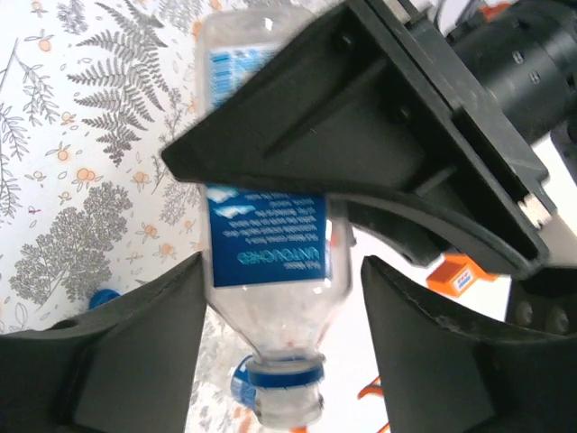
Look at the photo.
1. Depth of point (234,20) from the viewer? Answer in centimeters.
~13.2 cm
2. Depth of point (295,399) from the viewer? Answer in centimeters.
~12.2 cm
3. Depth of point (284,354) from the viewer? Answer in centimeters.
~12.5 cm
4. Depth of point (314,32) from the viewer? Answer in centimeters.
~11.0 cm
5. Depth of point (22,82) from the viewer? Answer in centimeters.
~27.9 cm
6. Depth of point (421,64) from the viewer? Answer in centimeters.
~10.4 cm
